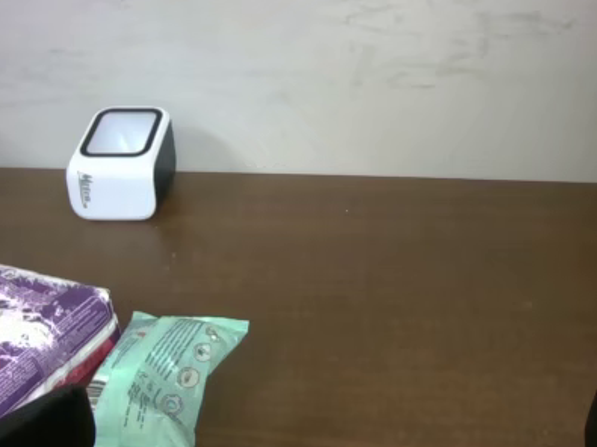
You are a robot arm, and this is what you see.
what's the real distance the spot at (473, 416) to the spot at (493, 234)
(1) 140 mm
(2) 82 mm
(3) 238 mm
-> 3
Identify whichever of the spot at (473, 416) and the spot at (59, 221) lies farther from the camera.
(1) the spot at (59, 221)
(2) the spot at (473, 416)
-> 1
How far does the spot at (390, 281) lie from the point of view of this shot?
(1) 424 mm
(2) 250 mm
(3) 717 mm
(4) 148 mm
-> 1
